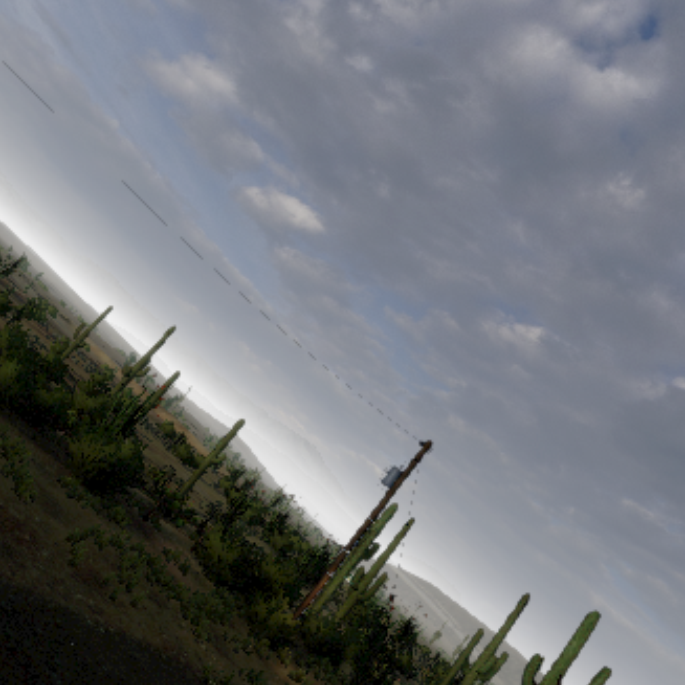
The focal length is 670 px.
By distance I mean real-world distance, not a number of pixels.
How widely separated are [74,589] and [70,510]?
13.8ft

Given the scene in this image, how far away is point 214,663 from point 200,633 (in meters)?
0.74

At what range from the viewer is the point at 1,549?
36.7ft

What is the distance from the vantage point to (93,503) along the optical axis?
17554mm

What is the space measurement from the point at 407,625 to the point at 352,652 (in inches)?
1943

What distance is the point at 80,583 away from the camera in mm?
13036

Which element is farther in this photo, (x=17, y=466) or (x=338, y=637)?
(x=338, y=637)

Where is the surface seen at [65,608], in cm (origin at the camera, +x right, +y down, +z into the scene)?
(-462, 439, 1125)

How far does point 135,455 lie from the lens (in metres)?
23.6

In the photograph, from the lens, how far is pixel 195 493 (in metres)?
51.3

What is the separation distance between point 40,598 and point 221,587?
10.5 metres

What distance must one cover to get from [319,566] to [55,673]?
162 feet

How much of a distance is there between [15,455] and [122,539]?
4.18 m

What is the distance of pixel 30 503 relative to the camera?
14.3 metres

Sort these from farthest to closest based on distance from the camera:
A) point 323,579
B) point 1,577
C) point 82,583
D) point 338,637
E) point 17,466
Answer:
1. point 338,637
2. point 323,579
3. point 17,466
4. point 82,583
5. point 1,577

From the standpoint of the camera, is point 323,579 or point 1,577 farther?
point 323,579

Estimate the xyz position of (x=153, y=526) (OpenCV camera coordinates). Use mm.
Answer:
(-6229, 5983, 22161)

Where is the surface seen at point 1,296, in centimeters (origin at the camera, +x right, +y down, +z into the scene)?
(-2939, -400, 5539)

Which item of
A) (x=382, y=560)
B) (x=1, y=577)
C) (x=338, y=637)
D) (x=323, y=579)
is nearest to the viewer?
(x=1, y=577)

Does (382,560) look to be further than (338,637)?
Yes

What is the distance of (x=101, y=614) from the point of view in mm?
12519

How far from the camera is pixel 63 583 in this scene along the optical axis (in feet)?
40.5

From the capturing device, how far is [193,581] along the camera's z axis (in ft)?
67.0
